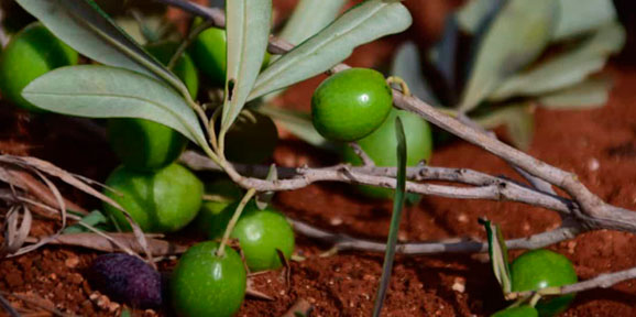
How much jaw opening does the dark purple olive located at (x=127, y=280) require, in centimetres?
~1.1 cm.
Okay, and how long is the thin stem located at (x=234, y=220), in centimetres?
~1.8 cm.
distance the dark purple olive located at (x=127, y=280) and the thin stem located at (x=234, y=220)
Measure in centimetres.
~3.2 cm.
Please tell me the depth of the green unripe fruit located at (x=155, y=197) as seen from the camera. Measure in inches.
~11.8 in.
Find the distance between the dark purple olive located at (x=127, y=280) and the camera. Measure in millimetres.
~275 mm.
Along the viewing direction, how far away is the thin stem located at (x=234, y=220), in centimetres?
~26.4 cm.
